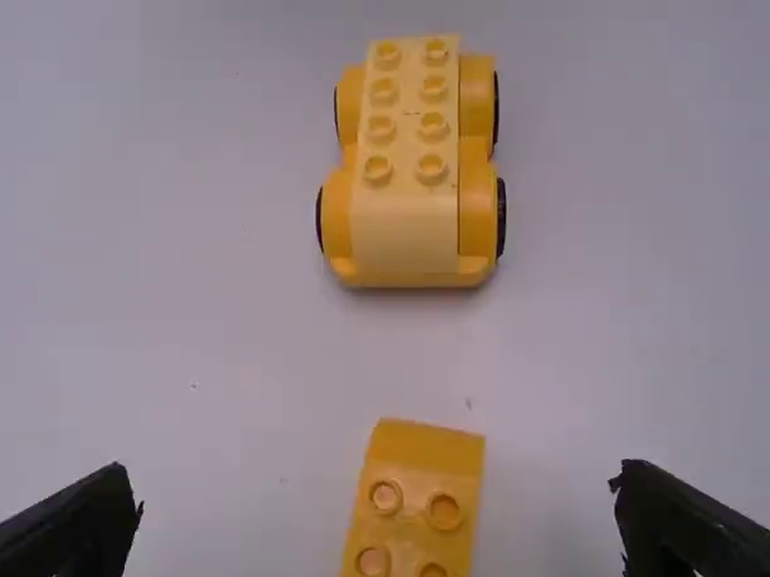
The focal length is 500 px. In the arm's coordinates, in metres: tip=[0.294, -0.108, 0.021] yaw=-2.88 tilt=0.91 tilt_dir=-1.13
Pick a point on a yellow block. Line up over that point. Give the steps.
Yellow block: pixel (407, 556)
Spot straight below the gripper: (407, 502)
Gap right in the image ~ 0.000 m
Gap up in the image ~ -0.012 m
Image right, in the arm's axes = (cos(yaw), sin(yaw)) = (cos(-2.88), sin(-2.88)) = (-0.966, -0.259)
Image up, in the arm's axes = (-sin(yaw), cos(yaw)) = (0.259, -0.966)
Move = gap right * image right + gap up * image up = 0.000 * (-0.966, -0.259) + (-0.012) * (0.259, -0.966) = (-0.003, 0.012) m
New position = tip + move = (0.294, -0.108) + (-0.003, 0.012) = (0.291, -0.096) m
Distance to move = sqrt((-0.003)**2 + 0.012**2) = 0.012 m
Already lined up (within 0.02 m)? 0.012 < 0.02, so yes
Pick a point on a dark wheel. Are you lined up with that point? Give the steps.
Dark wheel: pixel (499, 183)
Spot straight below the gripper: (407, 502)
Gap right in the image ~ 0.033 m
Gap up in the image ~ 0.092 m
Image right, in the arm's axes = (cos(yaw), sin(yaw)) = (cos(-2.88), sin(-2.88)) = (-0.966, -0.259)
Image up, in the arm's axes = (-sin(yaw), cos(yaw)) = (0.259, -0.966)
Move = gap right * image right + gap up * image up = 0.033 * (-0.966, -0.259) + 0.092 * (0.259, -0.966) = (-0.008, -0.097) m
New position = tip + move = (0.294, -0.108) + (-0.008, -0.097) = (0.286, -0.205) m
Distance to move = sqrt((-0.008)**2 + (-0.097)**2) = 0.097 m
Lined up (within 0.02 m)? 0.097 >= 0.02, so no
